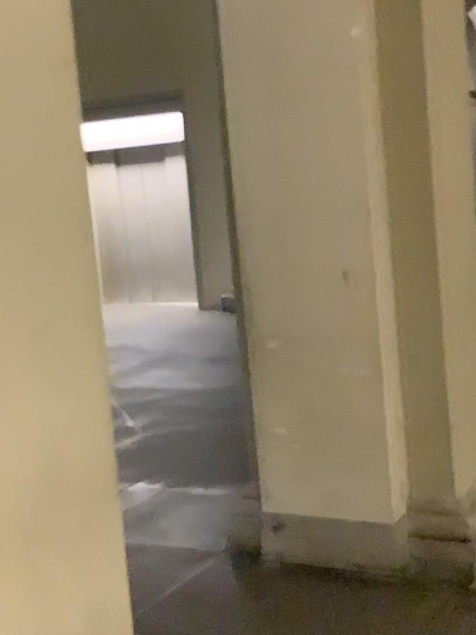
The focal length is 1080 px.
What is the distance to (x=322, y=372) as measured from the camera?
13.5 feet

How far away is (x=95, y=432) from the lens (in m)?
2.16

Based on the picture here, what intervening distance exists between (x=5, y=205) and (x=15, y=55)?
28 centimetres

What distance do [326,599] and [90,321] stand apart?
218 cm

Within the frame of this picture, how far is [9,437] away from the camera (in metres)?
1.96

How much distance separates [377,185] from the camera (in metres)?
3.98

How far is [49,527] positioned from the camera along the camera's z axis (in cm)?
205

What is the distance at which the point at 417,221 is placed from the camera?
416cm

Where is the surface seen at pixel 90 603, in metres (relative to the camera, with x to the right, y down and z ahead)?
(-0.29, 0.56, 2.16)

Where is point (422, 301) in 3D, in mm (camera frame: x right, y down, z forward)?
(717, -62, 4215)

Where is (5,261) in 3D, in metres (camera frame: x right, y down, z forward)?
(-0.42, -0.10, 1.96)

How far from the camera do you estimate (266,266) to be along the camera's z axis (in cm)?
414

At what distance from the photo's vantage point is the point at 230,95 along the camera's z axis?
4115 mm

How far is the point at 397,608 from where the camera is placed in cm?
384
